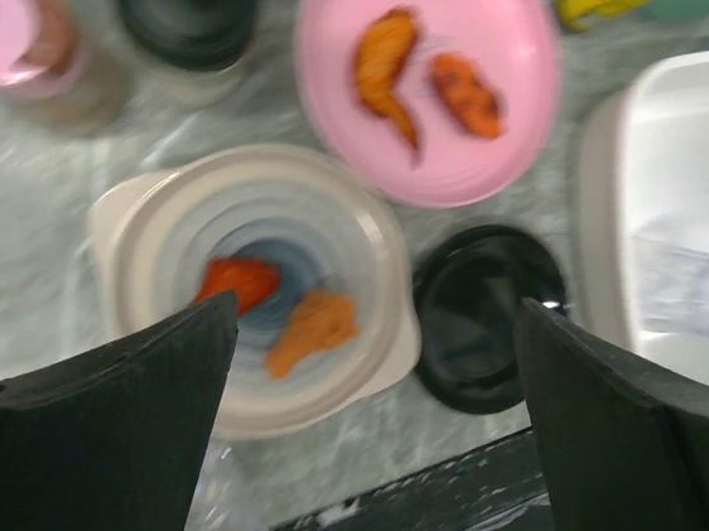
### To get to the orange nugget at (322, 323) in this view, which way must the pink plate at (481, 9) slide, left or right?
left

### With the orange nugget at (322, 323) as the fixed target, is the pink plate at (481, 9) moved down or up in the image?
down

